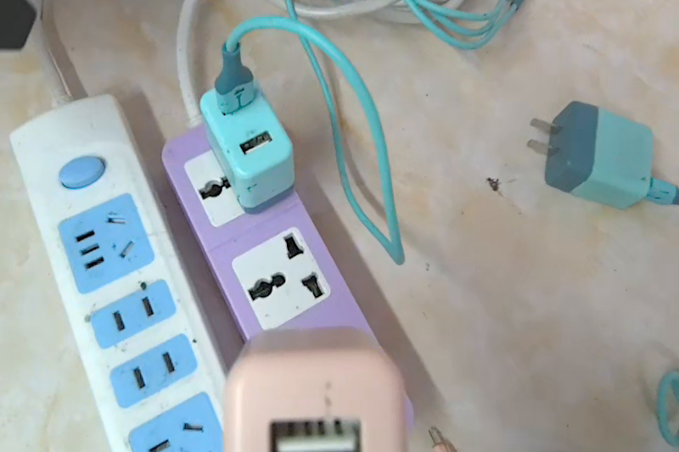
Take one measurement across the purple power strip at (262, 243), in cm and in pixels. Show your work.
Actual size ≈ 4.9 cm
Opposite edges: (212, 270), (309, 218)
Size in the image = √((309 - 212)² + (270 - 218)²) = 110 px
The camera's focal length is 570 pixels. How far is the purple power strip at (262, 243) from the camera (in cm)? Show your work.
Depth = focal length · actual size / size in the image = 570 · 4.9 / 110 = 25.4 cm
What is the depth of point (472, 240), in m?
0.298
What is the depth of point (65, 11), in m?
0.326
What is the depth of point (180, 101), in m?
0.312
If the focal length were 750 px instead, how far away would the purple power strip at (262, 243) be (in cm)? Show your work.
Depth = focal length · actual size / size in the image = 750 · 4.9 / 110 = 33.4 cm
